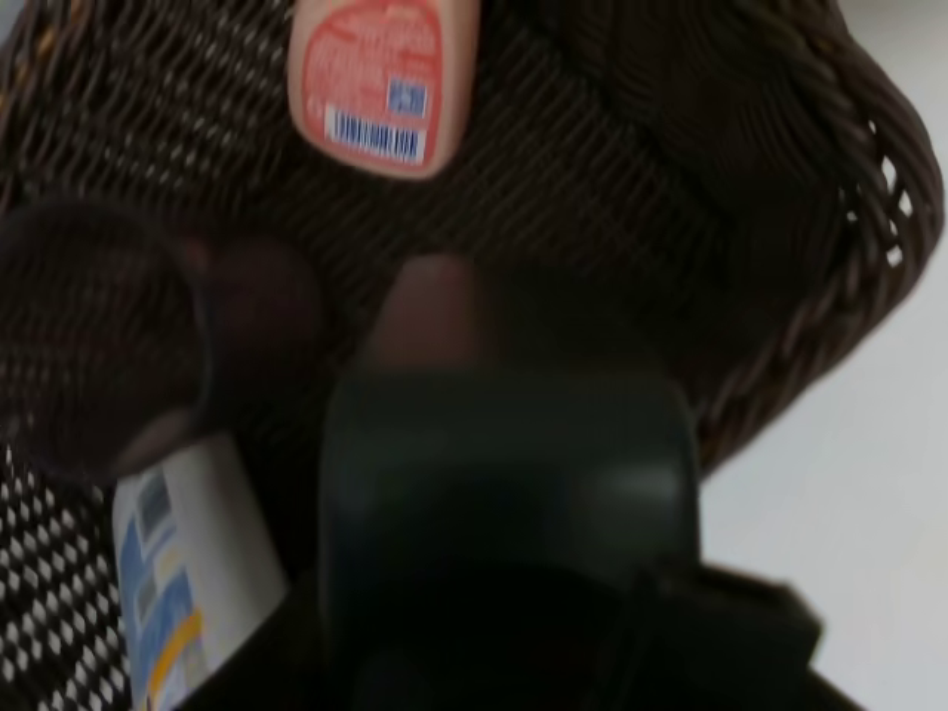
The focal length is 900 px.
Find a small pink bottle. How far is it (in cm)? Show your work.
Position in the image: (382, 82)
Edge pixels: (288, 90), (471, 90)
Span in pixels = 471 - 288 = 183 px
Physical span ≈ 5.4 cm
Distance = focal length × physical span / span in pixels = 900 × 5.4 / 183 = 26.6 cm
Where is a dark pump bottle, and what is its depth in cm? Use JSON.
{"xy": [111, 341], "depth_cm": 32.4}
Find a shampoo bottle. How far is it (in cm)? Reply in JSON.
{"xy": [185, 579], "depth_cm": 25.0}
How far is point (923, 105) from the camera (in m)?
0.27
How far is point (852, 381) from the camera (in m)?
0.29
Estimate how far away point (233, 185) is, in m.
0.31
